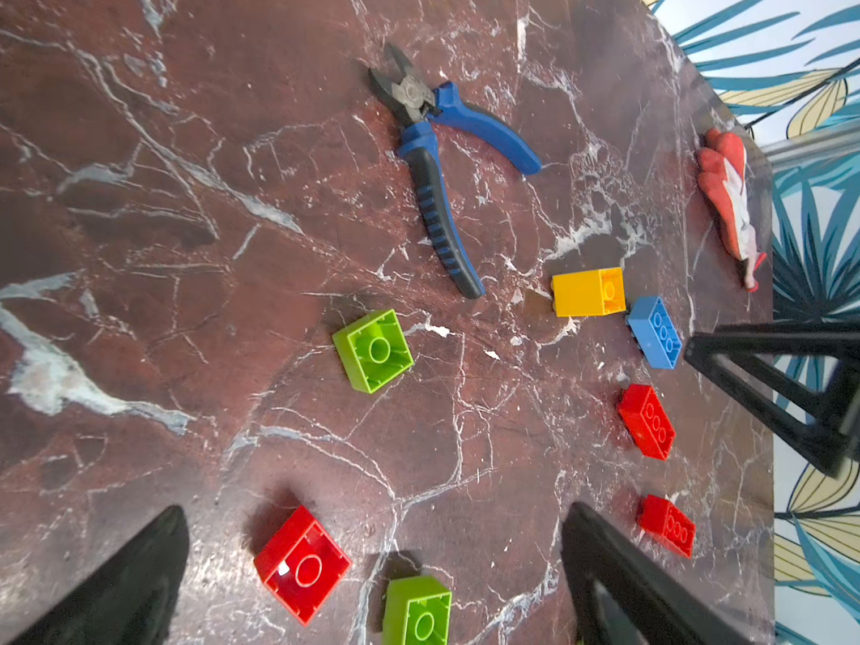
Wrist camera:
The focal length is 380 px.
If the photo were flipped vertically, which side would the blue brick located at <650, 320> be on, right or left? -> right
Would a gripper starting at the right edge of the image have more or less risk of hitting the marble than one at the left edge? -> less
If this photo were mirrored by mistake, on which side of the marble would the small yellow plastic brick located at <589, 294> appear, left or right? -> left
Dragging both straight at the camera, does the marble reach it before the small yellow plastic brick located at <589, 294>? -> yes
